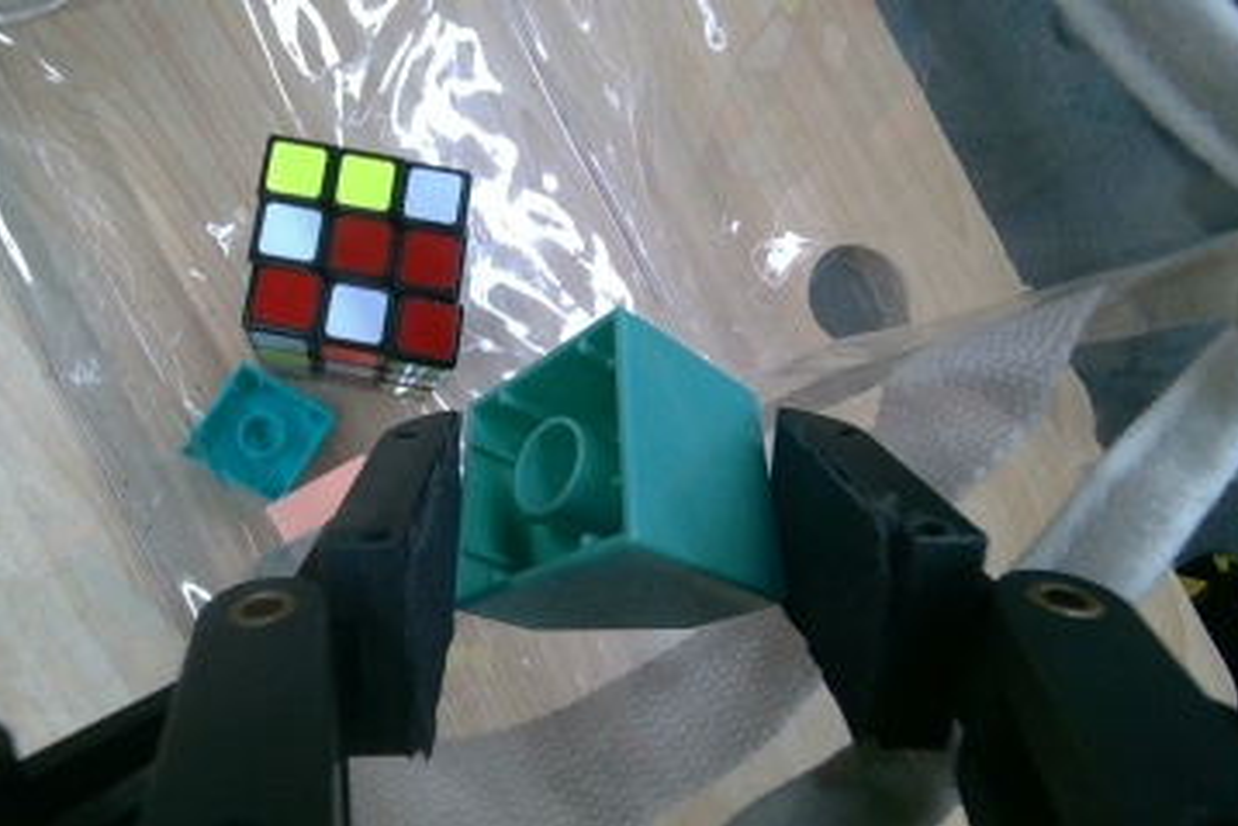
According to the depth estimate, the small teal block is 9 in from the camera.
